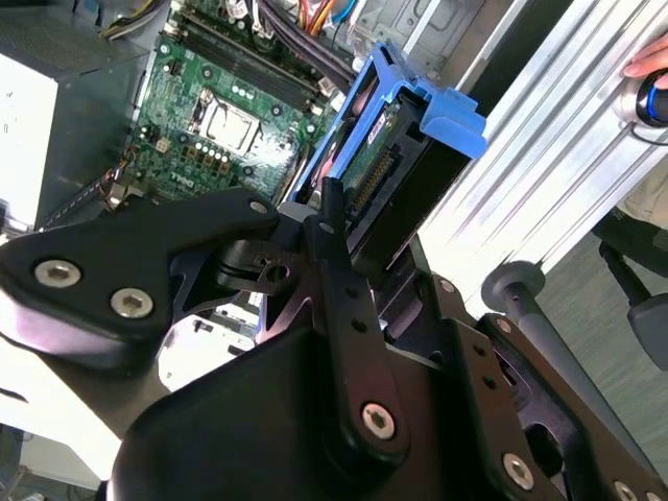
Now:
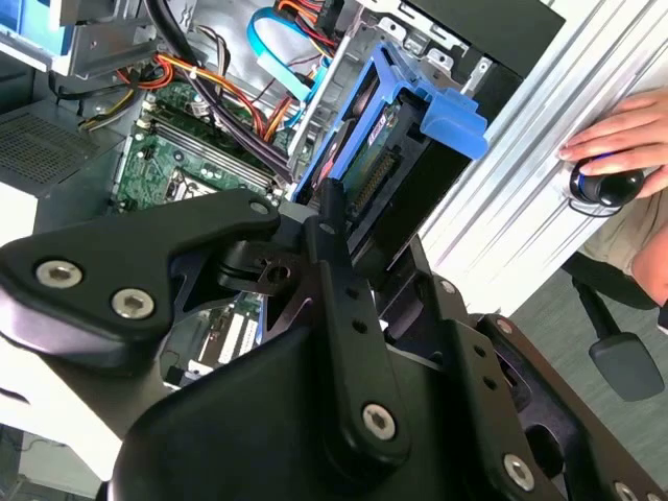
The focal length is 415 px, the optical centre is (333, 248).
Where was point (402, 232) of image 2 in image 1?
moved
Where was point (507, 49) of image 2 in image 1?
out of view
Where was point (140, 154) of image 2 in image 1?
[165, 69]
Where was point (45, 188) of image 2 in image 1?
[65, 75]
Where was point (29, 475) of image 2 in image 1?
[31, 466]
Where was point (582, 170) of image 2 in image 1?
[657, 84]
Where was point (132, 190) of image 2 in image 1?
[154, 114]
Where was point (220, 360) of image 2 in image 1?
[250, 301]
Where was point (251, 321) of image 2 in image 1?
hidden
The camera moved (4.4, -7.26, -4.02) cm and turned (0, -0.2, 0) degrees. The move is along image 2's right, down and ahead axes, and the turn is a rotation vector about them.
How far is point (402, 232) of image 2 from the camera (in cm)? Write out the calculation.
Match in image 1: it moved, so can't triangulate
Depth ≈ 13.0 cm
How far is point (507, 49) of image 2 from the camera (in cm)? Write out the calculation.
Match in image 1: out of view, so can't triangulate
Depth ≈ 23.4 cm
